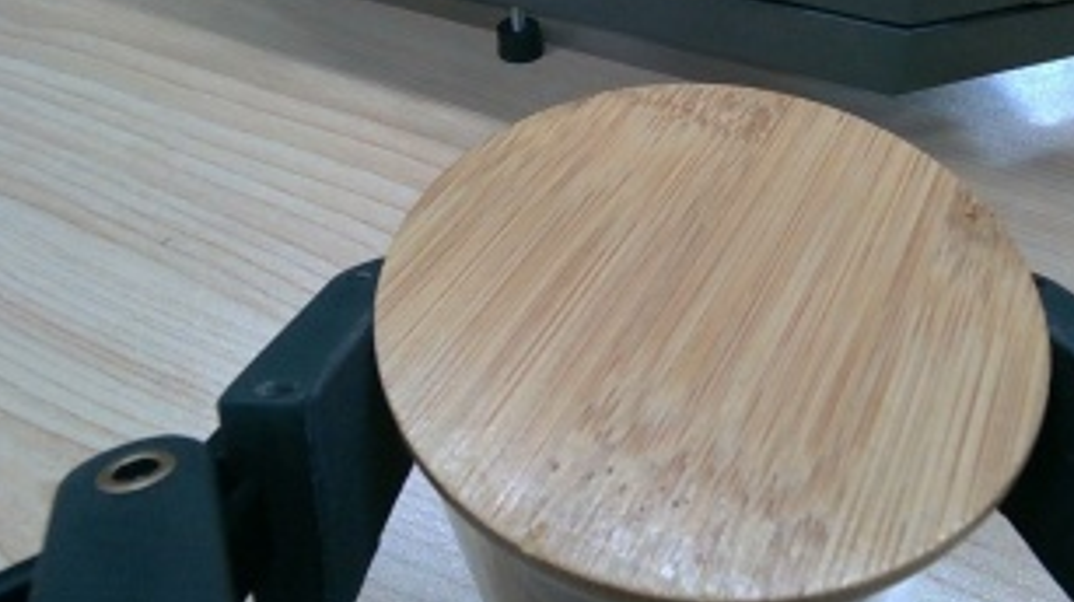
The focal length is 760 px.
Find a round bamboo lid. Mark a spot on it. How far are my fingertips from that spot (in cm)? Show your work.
Where the fingertips would meet: pixel (673, 302), depth ≈ 11.2 cm
Round bamboo lid: pixel (711, 337), depth ≈ 6.1 cm
Forward = object depth - fingertip depth = 6.1 - 11.2 = -5.1 cm
Right of the fingertips ≈ -0.1 cm
Down from the fingertips ≈ 0.0 cm
Total distance = sqrt(forward^2 + right^2 + down^2) = sqrt((-5.1)^2 + (-0.1)^2 + 0.0^2) = 5.1 cm
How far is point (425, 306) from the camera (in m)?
0.065
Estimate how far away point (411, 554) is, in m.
0.146
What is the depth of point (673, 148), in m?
0.078
